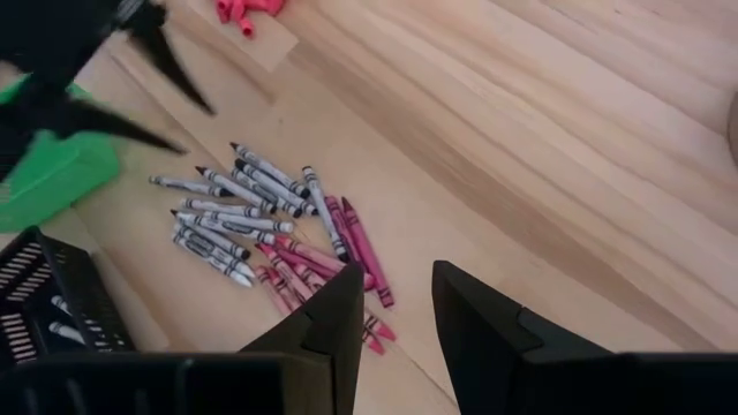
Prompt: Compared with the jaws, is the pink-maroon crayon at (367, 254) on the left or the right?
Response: Left for the pink-maroon crayon at (367, 254).

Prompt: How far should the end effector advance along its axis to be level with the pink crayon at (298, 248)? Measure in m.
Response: 0.172 meters in the pointing direction.

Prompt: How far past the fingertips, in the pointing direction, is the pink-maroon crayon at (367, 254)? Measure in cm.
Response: 15.9 centimeters in the pointing direction.

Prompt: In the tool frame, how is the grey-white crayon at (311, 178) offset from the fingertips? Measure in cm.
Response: Using the gripper's own axes, the move from the fingertips to the grey-white crayon at (311, 178) is 5.6 centimeters left, 2.8 centimeters down and 20.2 centimeters forward.

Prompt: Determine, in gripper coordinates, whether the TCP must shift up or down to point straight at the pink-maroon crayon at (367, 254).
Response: In gripper coordinates, the vertical direction toward the pink-maroon crayon at (367, 254) is down.

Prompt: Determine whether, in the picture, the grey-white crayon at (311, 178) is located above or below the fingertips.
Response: In the picture, the grey-white crayon at (311, 178) is above the fingertips.

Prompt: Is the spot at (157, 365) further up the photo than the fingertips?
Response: No.

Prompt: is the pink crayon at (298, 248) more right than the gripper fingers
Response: no

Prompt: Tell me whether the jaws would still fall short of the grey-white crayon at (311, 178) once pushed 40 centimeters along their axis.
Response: no

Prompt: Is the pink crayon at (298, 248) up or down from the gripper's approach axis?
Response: For pointing at the pink crayon at (298, 248), the required vertical shift in the gripper's own frame is down.

